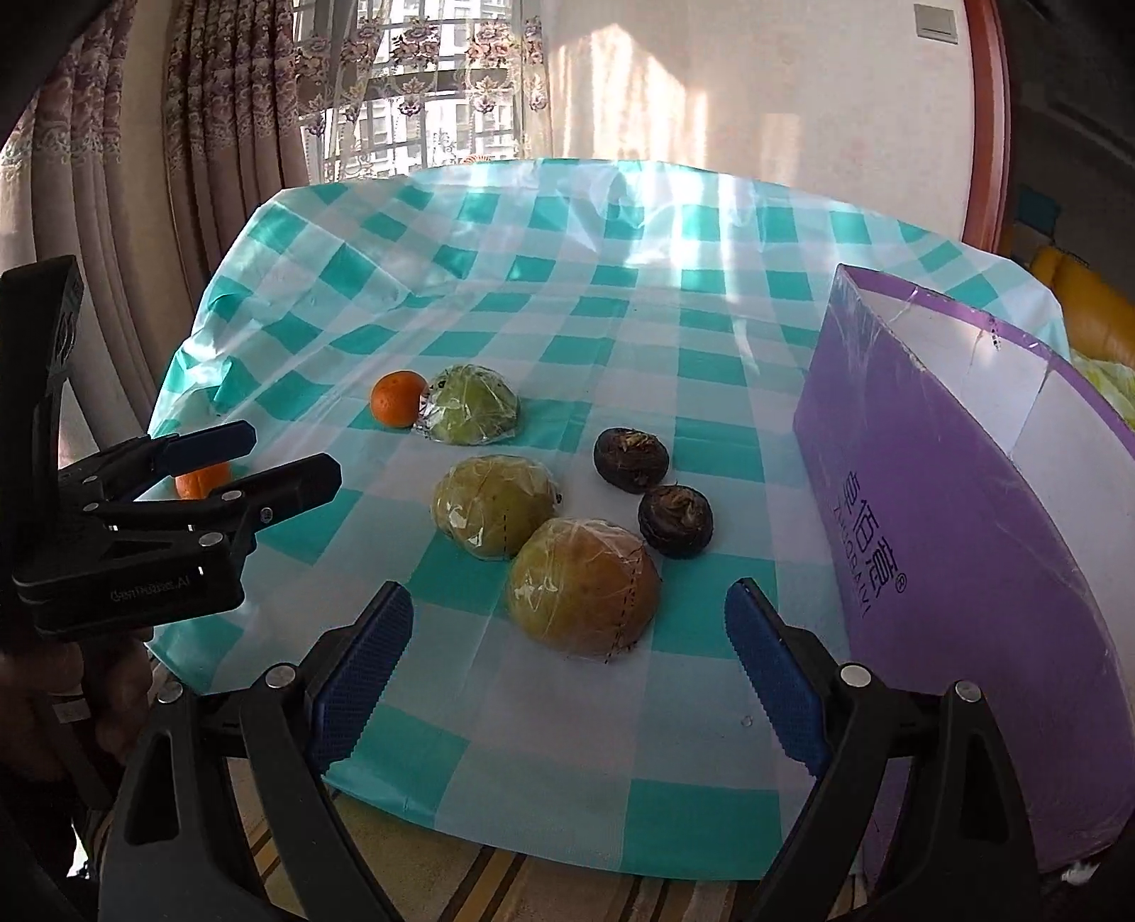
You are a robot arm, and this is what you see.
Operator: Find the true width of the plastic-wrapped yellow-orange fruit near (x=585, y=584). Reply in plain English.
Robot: I'd estimate 0.059 m.
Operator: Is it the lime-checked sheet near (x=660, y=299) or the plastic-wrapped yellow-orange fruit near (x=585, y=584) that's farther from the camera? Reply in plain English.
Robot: The lime-checked sheet is farther.
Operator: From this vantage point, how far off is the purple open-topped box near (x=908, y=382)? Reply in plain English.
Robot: The purple open-topped box near (x=908, y=382) sits about 0.117 m away.
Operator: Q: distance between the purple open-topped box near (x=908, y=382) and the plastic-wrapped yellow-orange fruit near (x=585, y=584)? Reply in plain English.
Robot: It comes to 0.140 m.
